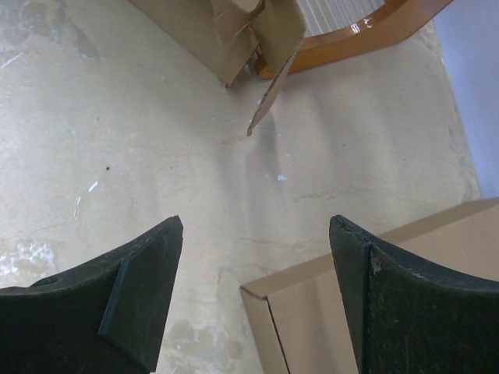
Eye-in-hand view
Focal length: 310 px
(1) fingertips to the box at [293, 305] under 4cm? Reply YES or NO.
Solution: NO
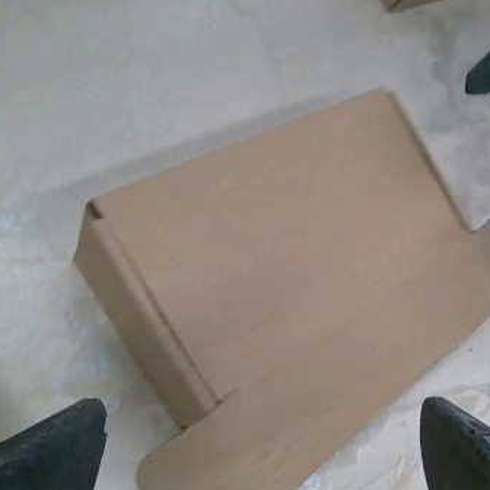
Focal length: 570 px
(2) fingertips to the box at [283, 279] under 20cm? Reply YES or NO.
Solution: YES
